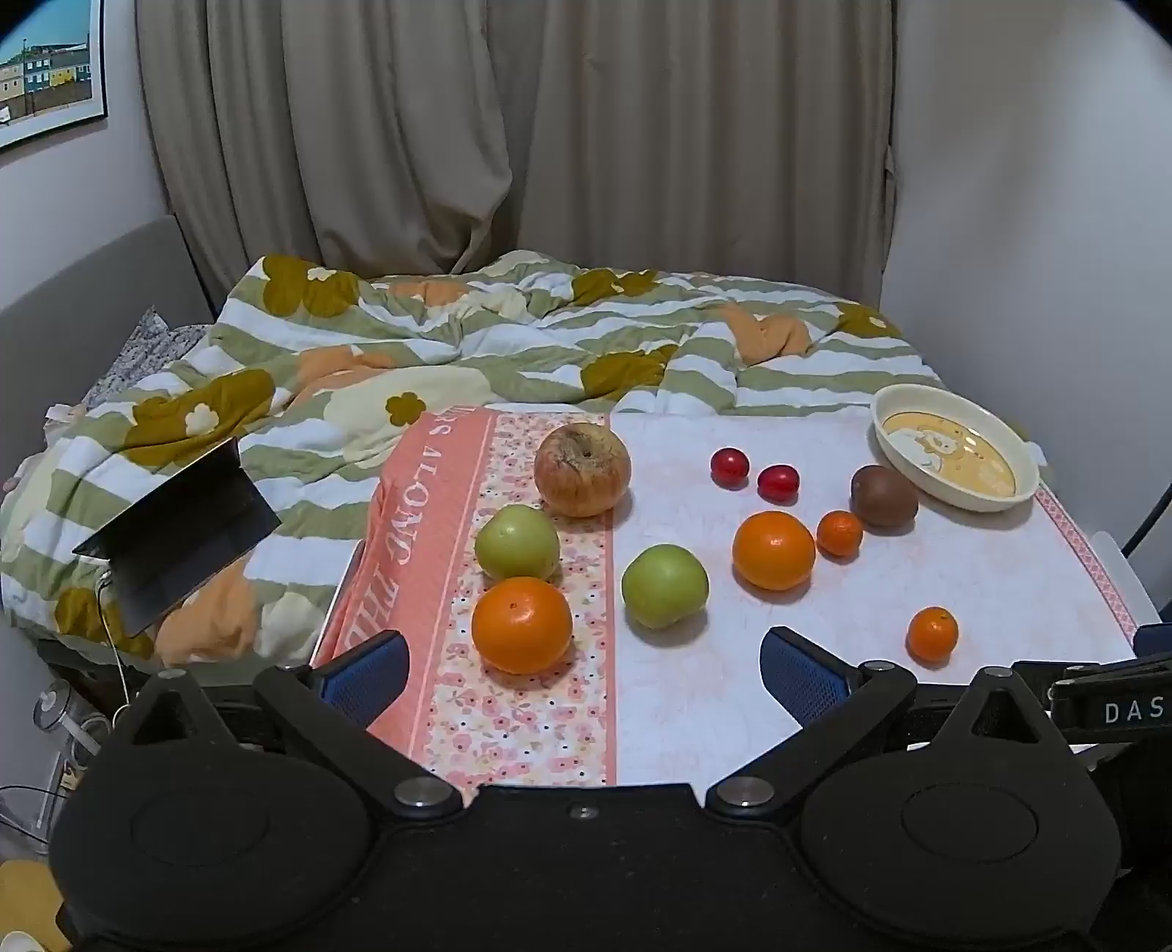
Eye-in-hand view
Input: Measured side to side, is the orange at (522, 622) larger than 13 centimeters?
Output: nope
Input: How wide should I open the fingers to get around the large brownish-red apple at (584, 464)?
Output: 7.0 centimeters
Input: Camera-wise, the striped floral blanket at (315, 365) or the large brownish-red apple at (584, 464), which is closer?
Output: the large brownish-red apple
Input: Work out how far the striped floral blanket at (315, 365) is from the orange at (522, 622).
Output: 85.8 centimeters
